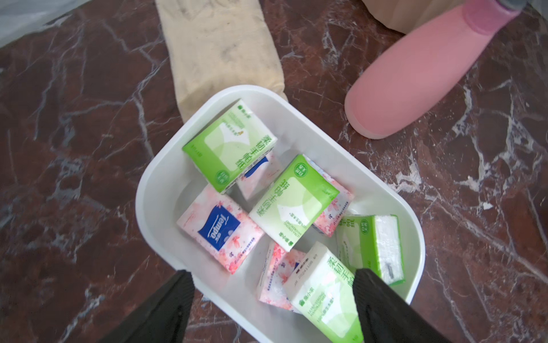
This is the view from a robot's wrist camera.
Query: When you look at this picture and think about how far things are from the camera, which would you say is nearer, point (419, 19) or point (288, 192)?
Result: point (288, 192)
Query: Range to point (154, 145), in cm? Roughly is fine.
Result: 23cm
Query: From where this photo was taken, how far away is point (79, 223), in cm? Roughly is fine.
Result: 20cm
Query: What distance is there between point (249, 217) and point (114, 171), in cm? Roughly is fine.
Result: 16cm
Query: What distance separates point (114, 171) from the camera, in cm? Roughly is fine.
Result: 22cm
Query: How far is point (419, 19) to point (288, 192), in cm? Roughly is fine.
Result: 32cm
